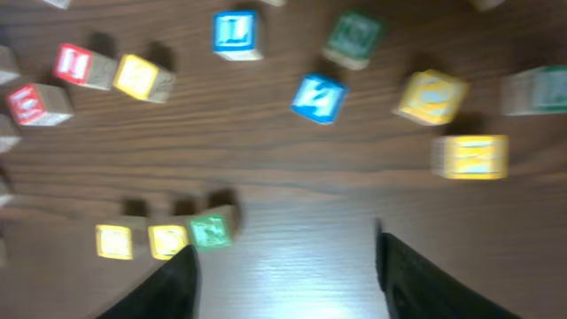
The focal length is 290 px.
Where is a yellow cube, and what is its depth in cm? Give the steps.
Pixel: (112, 235)
Edges: (114, 226), (114, 258)
Span in pixels = 258 - 226 = 32 px
True span ≈ 3.0 cm
Distance = focal length × true span / span in pixels = 290 × 3.0 / 32 = 27.2 cm
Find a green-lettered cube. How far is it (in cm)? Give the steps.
Pixel: (357, 35)
Edges: (334, 28), (374, 49)
Span in pixels = √((374 - 334)² + (49 - 28)²) = 45 px
True span ≈ 3.2 cm
Distance = focal length × true span / span in pixels = 290 × 3.2 / 45 = 20.6 cm
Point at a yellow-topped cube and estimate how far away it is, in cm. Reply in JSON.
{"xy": [436, 92], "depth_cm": 19.9}
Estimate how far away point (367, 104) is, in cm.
23.7
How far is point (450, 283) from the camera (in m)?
0.063
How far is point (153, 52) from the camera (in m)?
0.265
